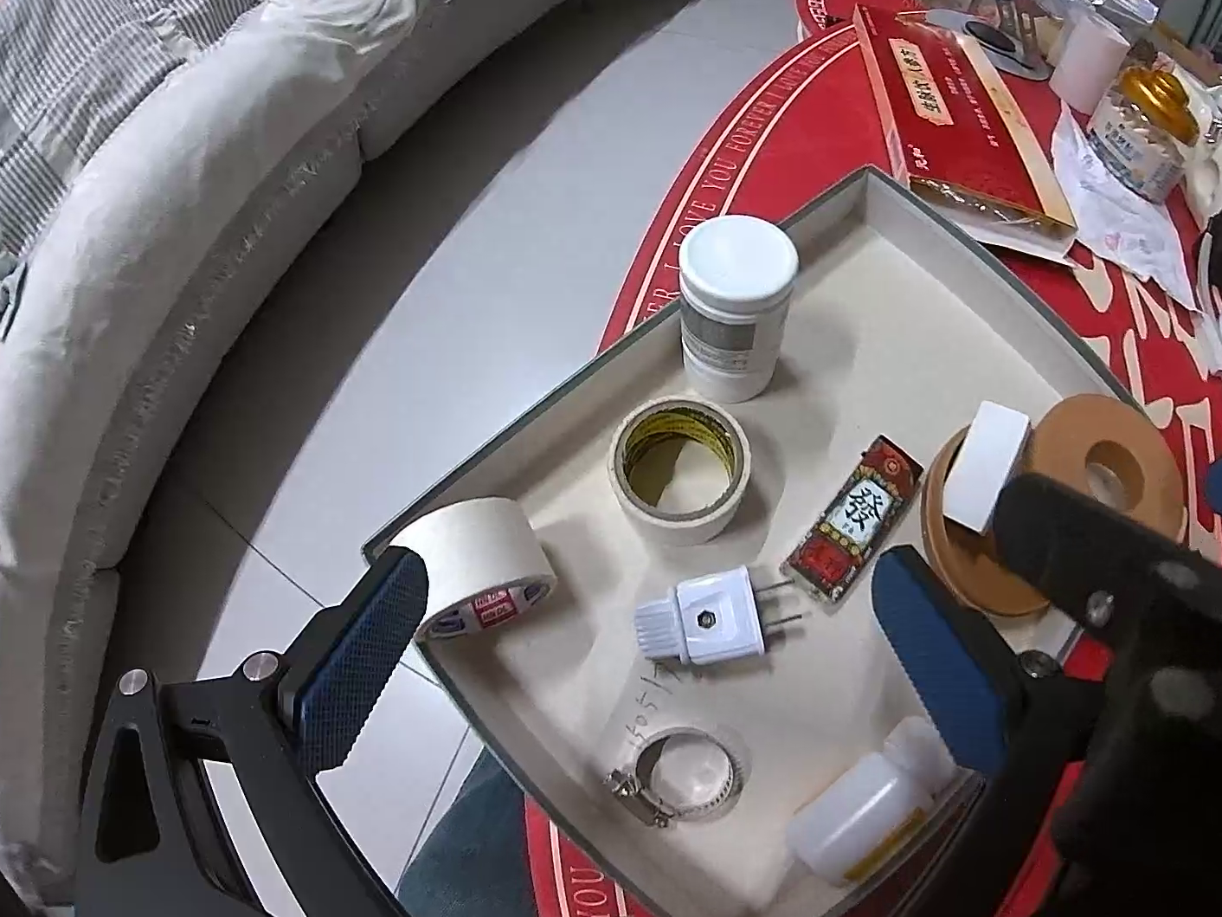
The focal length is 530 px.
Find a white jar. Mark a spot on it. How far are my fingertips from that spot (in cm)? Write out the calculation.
Where the fingertips would meet: at (648, 539), depth: about 13.1 cm
White jar: at (736, 320), depth: about 16.4 cm
Ahead = object depth - fingertip depth = 16.4 - 13.1 = 3.3 cm
Right of the fingertips: about 2.8 cm
Down from the fingertips: about -6.0 cm
Distance = sqrt(ahead^2 + right^2 + down^2) = sqrt(3.3^2 + 2.8^2 + (-6.0)^2) = 7.4 cm
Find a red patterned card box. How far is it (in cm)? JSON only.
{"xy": [856, 522], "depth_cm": 17.9}
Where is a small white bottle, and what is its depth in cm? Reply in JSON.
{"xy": [861, 817], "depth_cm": 11.7}
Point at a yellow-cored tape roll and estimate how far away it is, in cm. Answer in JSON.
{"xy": [680, 471], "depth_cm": 20.2}
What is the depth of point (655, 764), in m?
0.155
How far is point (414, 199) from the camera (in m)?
0.867
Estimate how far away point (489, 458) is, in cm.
18.0
